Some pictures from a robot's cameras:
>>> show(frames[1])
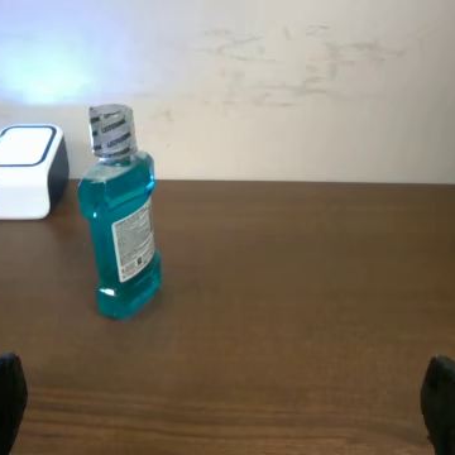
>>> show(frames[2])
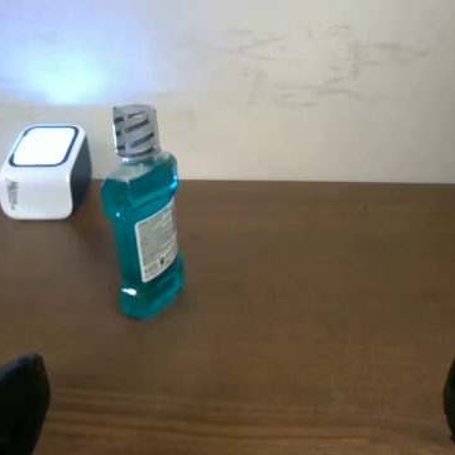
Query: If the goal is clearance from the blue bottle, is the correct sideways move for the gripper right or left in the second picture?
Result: right
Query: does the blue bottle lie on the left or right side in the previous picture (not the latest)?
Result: left
